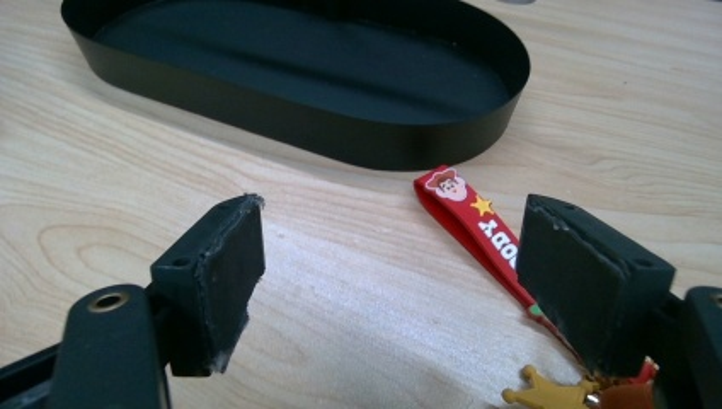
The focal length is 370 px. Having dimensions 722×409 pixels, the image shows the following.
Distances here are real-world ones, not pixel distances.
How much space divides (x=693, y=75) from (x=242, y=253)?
0.342 meters

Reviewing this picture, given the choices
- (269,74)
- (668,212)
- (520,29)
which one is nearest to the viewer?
(668,212)

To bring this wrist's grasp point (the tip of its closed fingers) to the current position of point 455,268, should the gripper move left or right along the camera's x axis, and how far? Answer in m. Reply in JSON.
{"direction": "right", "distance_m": 0.030}

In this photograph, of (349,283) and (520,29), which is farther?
(520,29)

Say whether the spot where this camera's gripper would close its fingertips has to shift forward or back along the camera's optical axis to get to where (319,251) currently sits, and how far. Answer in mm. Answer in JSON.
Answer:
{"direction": "forward", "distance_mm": 42}

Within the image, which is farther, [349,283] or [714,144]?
[714,144]

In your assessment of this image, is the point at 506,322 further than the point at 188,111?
No

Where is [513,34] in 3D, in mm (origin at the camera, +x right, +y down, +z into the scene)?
(93, -103, 224)

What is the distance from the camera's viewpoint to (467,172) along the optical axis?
19.0cm

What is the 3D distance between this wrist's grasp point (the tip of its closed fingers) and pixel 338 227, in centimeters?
5.5

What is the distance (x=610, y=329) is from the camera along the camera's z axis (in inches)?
2.59

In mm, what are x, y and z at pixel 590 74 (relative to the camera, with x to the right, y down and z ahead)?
(164, -93, 262)

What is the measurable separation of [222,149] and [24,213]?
88 millimetres

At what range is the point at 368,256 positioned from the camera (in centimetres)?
15.4

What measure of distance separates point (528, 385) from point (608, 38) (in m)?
0.304

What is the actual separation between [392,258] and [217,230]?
90 mm

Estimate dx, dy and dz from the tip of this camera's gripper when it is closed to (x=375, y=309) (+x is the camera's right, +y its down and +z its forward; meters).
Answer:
(-0.003, 0.033, 0.027)

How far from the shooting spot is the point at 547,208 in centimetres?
8.5

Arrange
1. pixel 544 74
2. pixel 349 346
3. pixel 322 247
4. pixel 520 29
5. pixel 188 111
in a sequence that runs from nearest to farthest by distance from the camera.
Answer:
pixel 349 346
pixel 322 247
pixel 188 111
pixel 544 74
pixel 520 29

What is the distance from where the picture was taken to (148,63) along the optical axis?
0.194m

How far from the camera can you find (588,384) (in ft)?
0.391

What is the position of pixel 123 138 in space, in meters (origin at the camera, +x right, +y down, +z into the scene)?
(-0.125, -0.034, 0.194)

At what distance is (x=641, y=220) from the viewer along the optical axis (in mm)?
175

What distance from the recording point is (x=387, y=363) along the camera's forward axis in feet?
0.414

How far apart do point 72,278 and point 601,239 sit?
0.571 ft

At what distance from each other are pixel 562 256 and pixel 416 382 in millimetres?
70

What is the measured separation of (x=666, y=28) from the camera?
1.048 feet
